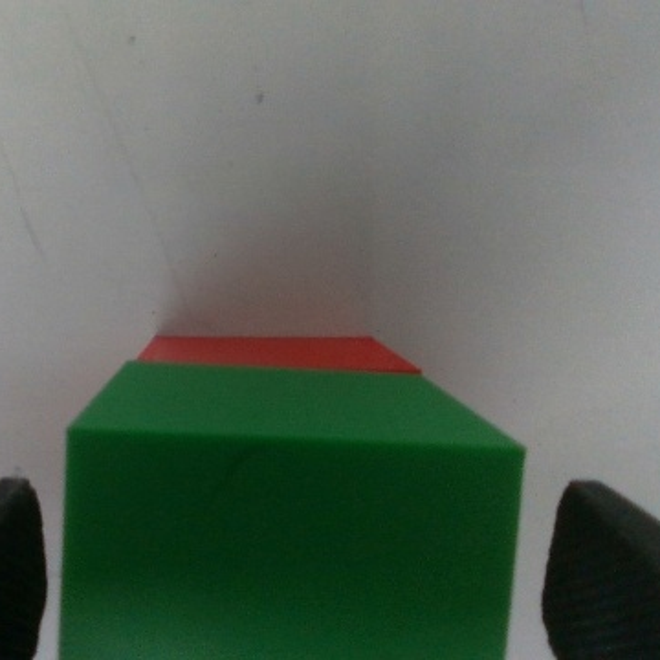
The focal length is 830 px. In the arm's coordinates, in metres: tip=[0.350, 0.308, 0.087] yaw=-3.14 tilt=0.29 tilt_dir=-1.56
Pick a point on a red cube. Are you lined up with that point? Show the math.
Red cube: pixel (281, 352)
Spot straight below the gripper: (294, 549)
Offset right in the picture ≈ 0.000 m
Offset up in the picture ≈ 0.024 m
Picture right, in the arm's axes = (cos(yaw), sin(yaw)) = (cos(-3.14), sin(-3.14)) = (-1.000, -0.002)
Picture up, in the arm's axes = (-sin(yaw), cos(yaw)) = (0.002, -1.000)
Move = offset right × picture right + offset up × picture up = 0.000 × (-1.000, -0.002) + 0.024 × (0.002, -1.000) = (0.000, -0.024) m
Goal = tip + move = (0.350, 0.308) + (0.000, -0.024) = (0.350, 0.284) m
Length of the move = √(0.000² + (-0.024)²) = 0.024 m
Lined up (within 0.02 m)? 0.024 ≥ 0.02, so no
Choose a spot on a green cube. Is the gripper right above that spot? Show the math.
Green cube: pixel (290, 523)
Spot straight below the gripper: (294, 549)
Offset right in the picture ≈ -0.001 m
Offset up in the picture ≈ 0.010 m
Picture right, in the arm's axes = (cos(yaw), sin(yaw)) = (cos(-3.14), sin(-3.14)) = (-1.000, -0.002)
Picture up, in the arm's axes = (-sin(yaw), cos(yaw)) = (0.002, -1.000)
Move = offset right × picture right + offset up × picture up = -0.001 × (-1.000, -0.002) + 0.010 × (0.002, -1.000) = (0.001, -0.010) m
Goal = tip + move = (0.350, 0.308) + (0.001, -0.010) = (0.351, 0.298) m
Length of the move = √(0.001² + (-0.010)²) = 0.010 m
Lined up (within 0.02 m)? 0.010 < 0.02, so yes
